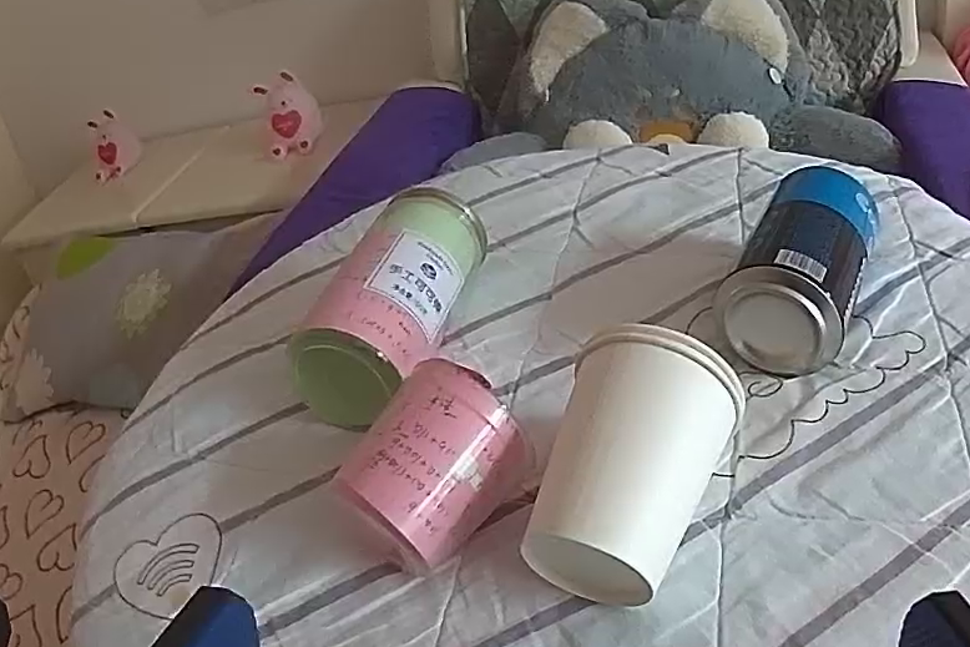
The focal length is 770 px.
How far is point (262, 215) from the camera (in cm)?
118.5
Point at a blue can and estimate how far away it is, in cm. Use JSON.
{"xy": [799, 272], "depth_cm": 33.6}
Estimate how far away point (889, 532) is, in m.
0.291
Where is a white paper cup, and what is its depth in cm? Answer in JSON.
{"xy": [637, 465], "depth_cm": 27.7}
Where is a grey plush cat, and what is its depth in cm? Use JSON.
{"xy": [671, 70], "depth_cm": 95.8}
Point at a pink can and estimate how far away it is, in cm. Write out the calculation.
Position in the image: (434, 481)
Opposite edges: (363, 522), (501, 403)
Size in the image = √((501 - 363)² + (522 - 403)²) = 182 px
Physical size ≈ 7.1 cm
Depth = focal length × physical size / size in the image = 770 × 7.1 / 182 = 30.0 cm
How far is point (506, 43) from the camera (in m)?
1.104
